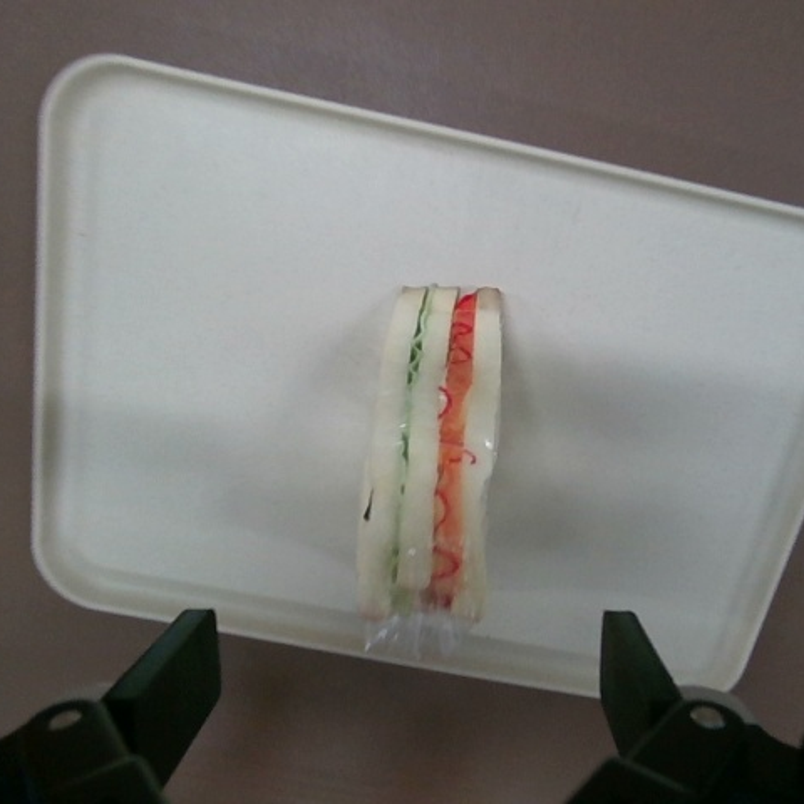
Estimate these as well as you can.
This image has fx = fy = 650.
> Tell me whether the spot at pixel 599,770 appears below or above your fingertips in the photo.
below
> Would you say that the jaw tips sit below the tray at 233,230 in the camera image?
yes
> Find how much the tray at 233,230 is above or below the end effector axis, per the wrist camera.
11.1 centimetres up
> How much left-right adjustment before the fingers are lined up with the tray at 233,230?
9.0 centimetres to the left
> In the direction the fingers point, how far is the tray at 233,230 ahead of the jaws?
about 14.8 centimetres
